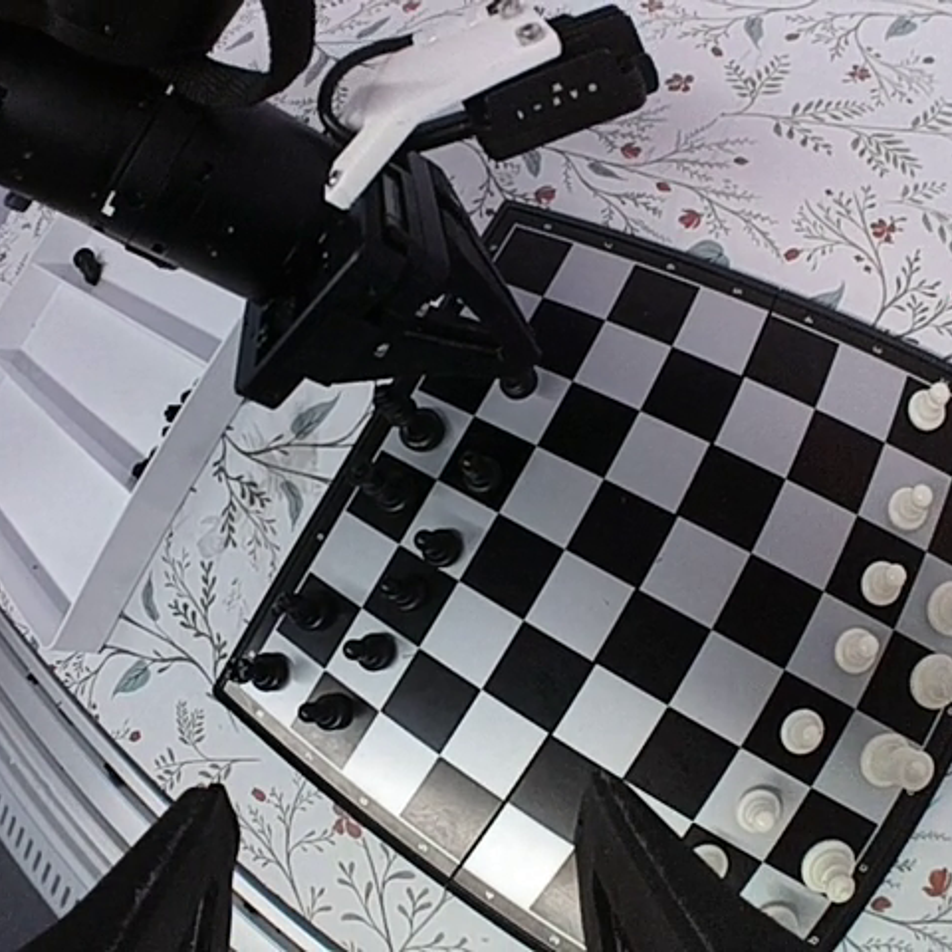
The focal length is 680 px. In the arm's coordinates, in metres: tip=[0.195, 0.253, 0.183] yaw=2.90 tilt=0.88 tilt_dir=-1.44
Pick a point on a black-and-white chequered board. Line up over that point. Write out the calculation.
Black-and-white chequered board: at (653, 594)
Spot straight below the gripper: (579, 747)
Offset right in the picture ≈ 0.032 m
Offset up in the picture ≈ 0.053 m
Picture right, in the arm's axes = (cos(yaw), sin(yaw)) = (cos(2.90), sin(2.90)) = (-0.971, 0.239)
Picture up, in the arm's axes = (-sin(yaw), cos(yaw)) = (-0.239, -0.971)
Move = offset right · picture right + offset up · picture up = 0.032 · (-0.971, 0.239) + 0.053 · (-0.239, -0.971) = (-0.044, -0.044) m
New position = tip + move = (0.195, 0.253) + (-0.044, -0.044) = (0.151, 0.209) m
Length of the move = √((-0.044)² + (-0.044)²) = 0.062 m
Lined up before the move (within 0.02 m)? 0.062 ≥ 0.02, so no
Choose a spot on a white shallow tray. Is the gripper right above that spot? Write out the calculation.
White shallow tray: at (80, 365)
Spot straight below the gripper: (579, 747)
Offset right in the picture ≈ -0.316 m
Offset up in the picture ≈ 0.247 m
Picture right, in the arm's axes = (cos(yaw), sin(yaw)) = (cos(2.90), sin(2.90)) = (-0.971, 0.239)
Picture up, in the arm's axes = (-sin(yaw), cos(yaw)) = (-0.239, -0.971)
Move = offset right · picture right + offset up · picture up = -0.316 · (-0.971, 0.239) + 0.247 · (-0.239, -0.971) = (0.248, -0.315) m
New position = tip + move = (0.195, 0.253) + (0.248, -0.315) = (0.443, -0.062) m
Length of the move = √(0.248² + (-0.315)²) = 0.401 m
Lined up (within 0.02 m)? 0.401 ≥ 0.02, so no
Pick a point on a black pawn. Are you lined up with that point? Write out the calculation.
Black pawn: at (332, 713)
Spot straight below the gripper: (579, 747)
Offset right in the picture ≈ -0.099 m
Offset up in the picture ≈ 0.017 m
Picture right, in the arm's axes = (cos(yaw), sin(yaw)) = (cos(2.90), sin(2.90)) = (-0.971, 0.239)
Picture up, in the arm's axes = (-sin(yaw), cos(yaw)) = (-0.239, -0.971)
Move = offset right · picture right + offset up · picture up = -0.099 · (-0.971, 0.239) + 0.017 · (-0.239, -0.971) = (0.092, -0.040) m
New position = tip + move = (0.195, 0.253) + (0.092, -0.040) = (0.287, 0.213) m
Length of the move = √(0.092² + (-0.040)²) = 0.100 m
Lined up (within 0.02 m)? 0.100 ≥ 0.02, so no
